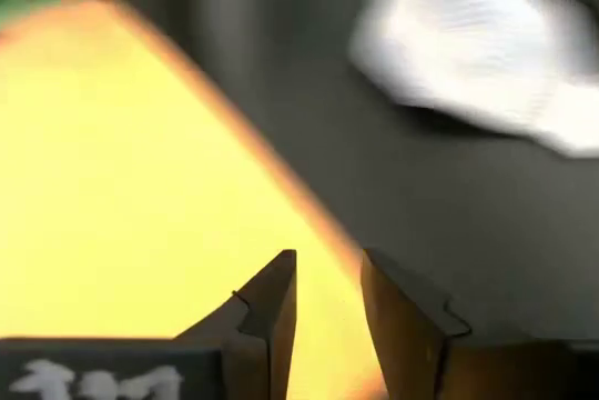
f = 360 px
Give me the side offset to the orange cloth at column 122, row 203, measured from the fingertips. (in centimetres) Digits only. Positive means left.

+10.2

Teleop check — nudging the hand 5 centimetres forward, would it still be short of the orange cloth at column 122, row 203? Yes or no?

yes

